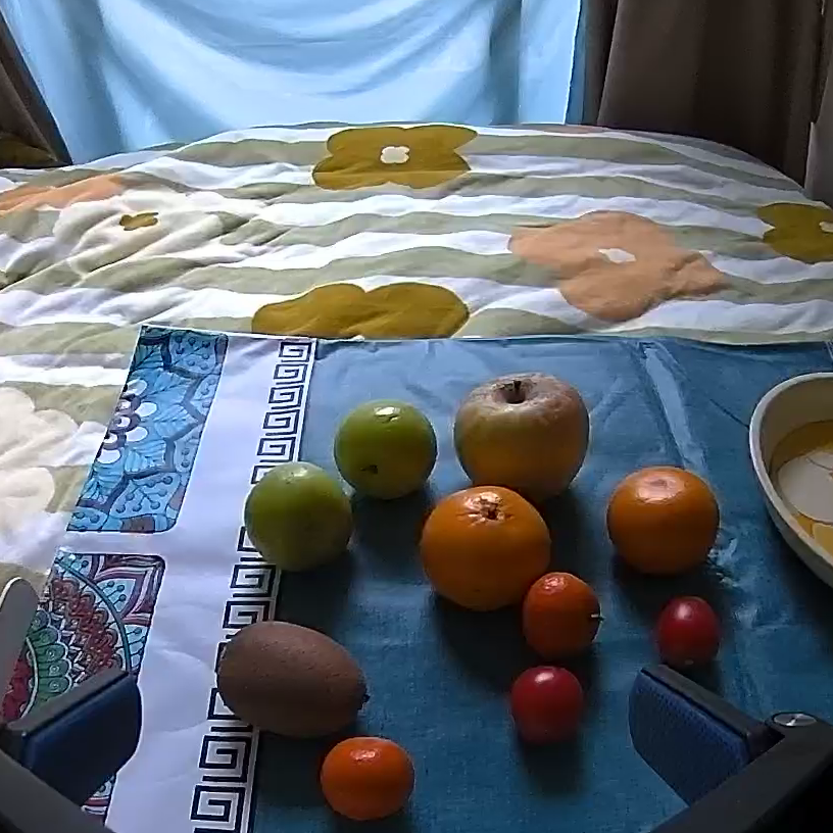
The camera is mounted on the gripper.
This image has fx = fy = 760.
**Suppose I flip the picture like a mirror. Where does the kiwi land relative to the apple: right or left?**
right

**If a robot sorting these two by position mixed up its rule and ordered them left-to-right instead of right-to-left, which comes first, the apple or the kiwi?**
the kiwi

